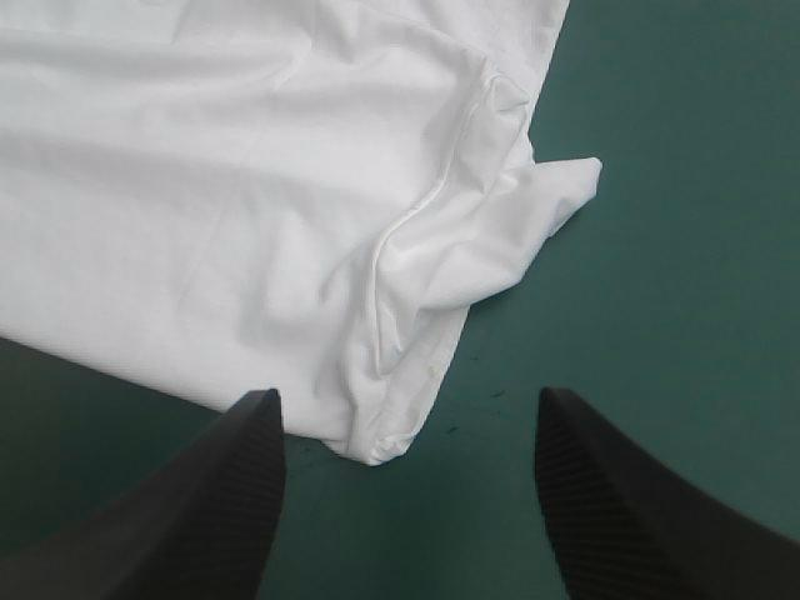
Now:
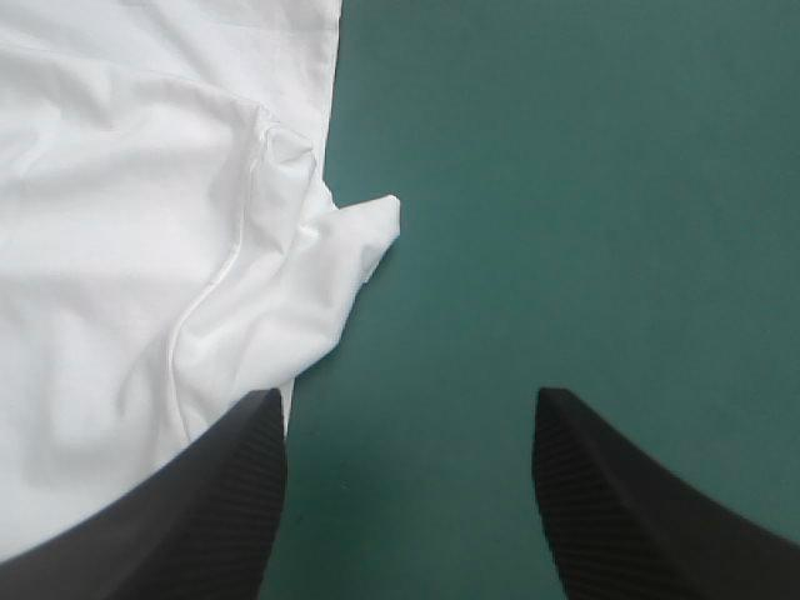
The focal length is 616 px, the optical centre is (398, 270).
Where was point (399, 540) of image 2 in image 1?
hidden
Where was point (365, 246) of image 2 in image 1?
[562, 199]
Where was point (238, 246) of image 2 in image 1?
[442, 181]
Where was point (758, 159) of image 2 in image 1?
out of view
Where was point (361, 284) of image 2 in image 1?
[550, 234]
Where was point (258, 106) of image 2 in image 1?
[485, 57]
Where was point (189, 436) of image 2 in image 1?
[380, 331]
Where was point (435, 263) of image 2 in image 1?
[621, 231]
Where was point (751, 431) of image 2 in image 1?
out of view
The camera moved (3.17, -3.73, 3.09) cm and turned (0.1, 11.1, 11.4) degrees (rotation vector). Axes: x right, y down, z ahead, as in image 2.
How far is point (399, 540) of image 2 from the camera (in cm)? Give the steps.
In image 1: hidden, so can't triangulate
Depth ≈ 31.9 cm
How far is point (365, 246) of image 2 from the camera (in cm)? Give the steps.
In image 1: (562, 199)
Lens distortion: small
Without the rotation = (562, 199) rotated by (-0.1, -11.1, -11.4) degrees = (423, 184)
Parallax in y = 184 − 246 = -62 px
Pixels from centre = 184 − 270 = -86 px
Depth = (focal length × move down − pixels from centre × move ahead) ÷ parallax = (616 × (-3.73) − (-86) × 3.09) ÷ (-62) = (-2297.68 − (-265.74)) ÷ (-62) = -2031.94 ÷ (-62) = 32.8 cm
